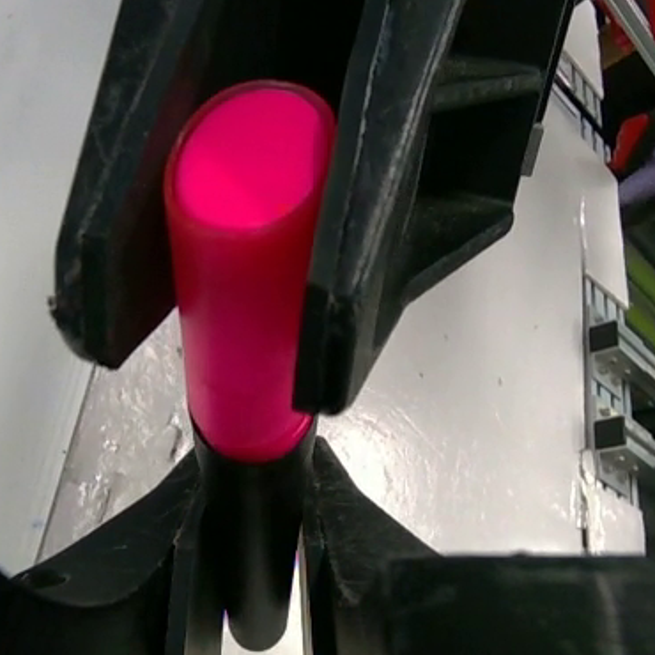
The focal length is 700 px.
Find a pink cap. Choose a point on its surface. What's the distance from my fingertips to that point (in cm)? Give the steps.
Where the fingertips would meet: pixel (262, 445), depth ~ 14.9 cm
Pink cap: pixel (246, 169), depth ~ 6.7 cm
Forward = object depth - fingertip depth = 6.7 - 14.9 = -8.2 cm
Right of the fingertips ~ 0.2 cm
Down from the fingertips ~ -3.6 cm
Distance = sqrt(forward**2 + right**2 + down**2) = sqrt((-8.2)**2 + 0.2**2 + (-3.6)**2) = 9.0 cm
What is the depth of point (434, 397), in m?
0.522
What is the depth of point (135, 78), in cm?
7.1
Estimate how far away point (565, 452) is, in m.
0.641
